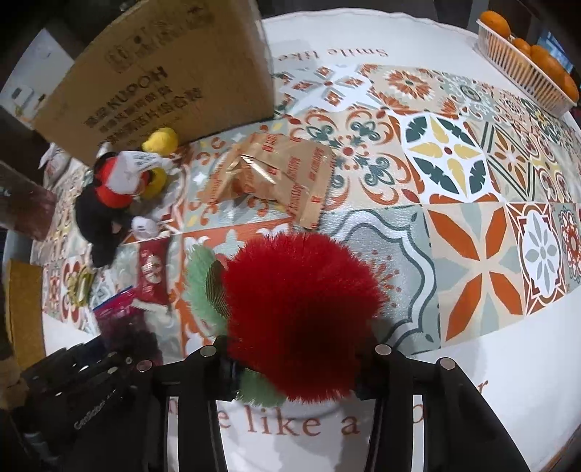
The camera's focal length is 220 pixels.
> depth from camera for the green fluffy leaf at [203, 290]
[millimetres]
85 millimetres
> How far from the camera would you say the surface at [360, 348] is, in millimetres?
74 millimetres
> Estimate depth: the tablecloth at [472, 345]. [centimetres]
10.8 centimetres
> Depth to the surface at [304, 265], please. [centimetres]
7.8 centimetres
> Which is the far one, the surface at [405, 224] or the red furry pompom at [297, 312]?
The surface at [405, 224]
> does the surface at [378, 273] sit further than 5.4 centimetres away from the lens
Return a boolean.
True
